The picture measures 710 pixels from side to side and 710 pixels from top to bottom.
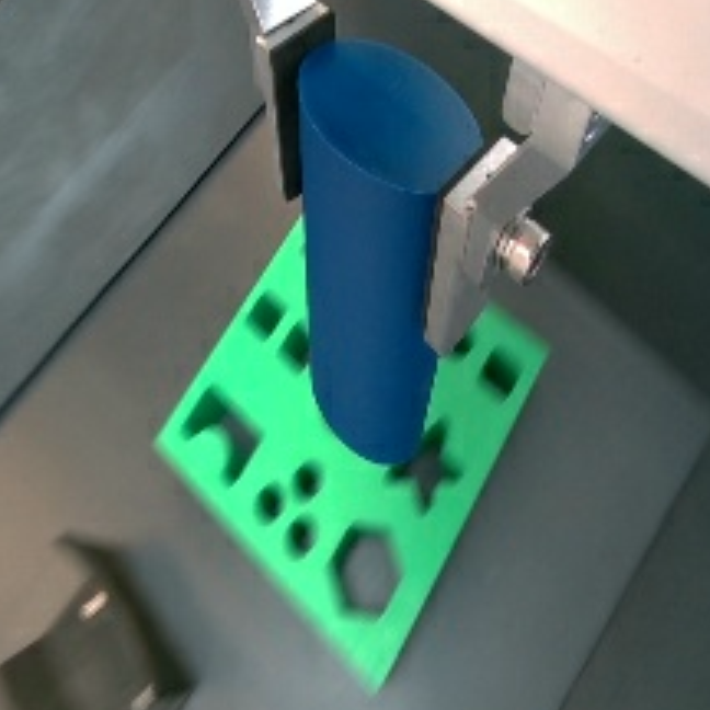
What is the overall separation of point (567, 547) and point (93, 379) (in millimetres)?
447

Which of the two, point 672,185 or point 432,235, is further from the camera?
point 672,185

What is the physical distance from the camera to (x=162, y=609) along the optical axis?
0.435m

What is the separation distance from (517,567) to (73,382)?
432mm

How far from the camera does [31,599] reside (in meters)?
0.449

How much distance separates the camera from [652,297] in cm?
41.9

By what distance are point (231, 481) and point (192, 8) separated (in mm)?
372

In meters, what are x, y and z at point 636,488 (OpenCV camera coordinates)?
(0.228, 0.081, 0.418)

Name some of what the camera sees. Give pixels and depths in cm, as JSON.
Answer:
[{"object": "green board", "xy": [251, 415], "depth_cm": 42.1}, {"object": "dark fixture", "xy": [96, 678], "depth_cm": 41.9}]

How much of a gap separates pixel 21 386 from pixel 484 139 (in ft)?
1.592

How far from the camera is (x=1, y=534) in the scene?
18.45 inches

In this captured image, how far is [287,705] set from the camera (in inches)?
15.90

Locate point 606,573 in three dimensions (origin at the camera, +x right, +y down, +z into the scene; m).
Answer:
(0.196, 0.128, 0.403)

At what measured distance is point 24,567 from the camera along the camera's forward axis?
0.458 m

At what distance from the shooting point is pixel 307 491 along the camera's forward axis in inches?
16.91

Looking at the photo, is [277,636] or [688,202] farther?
[277,636]

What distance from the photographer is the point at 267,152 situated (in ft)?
1.824

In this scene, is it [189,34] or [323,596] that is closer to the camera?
[323,596]
